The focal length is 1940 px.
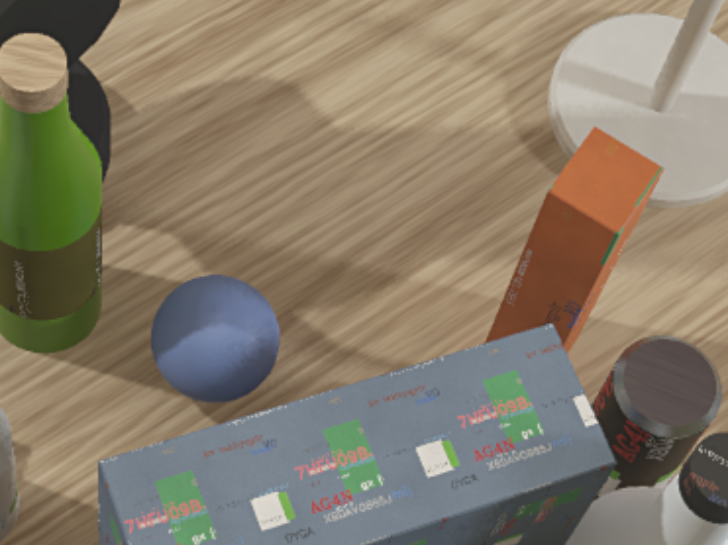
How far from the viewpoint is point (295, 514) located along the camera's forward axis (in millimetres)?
699

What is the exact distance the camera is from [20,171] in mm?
880

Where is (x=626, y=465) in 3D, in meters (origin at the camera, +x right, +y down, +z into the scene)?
(0.128, 0.094, 0.938)

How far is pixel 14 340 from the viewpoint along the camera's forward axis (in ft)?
3.34

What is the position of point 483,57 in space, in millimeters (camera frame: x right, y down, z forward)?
(71, -126, 1145)

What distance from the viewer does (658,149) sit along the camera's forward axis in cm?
111.3

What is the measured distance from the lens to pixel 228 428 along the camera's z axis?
71.2 cm

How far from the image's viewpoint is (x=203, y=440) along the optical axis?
708mm

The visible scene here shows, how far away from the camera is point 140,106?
1101 mm

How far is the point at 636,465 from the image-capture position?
3.065ft

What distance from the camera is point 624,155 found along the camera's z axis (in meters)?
0.90
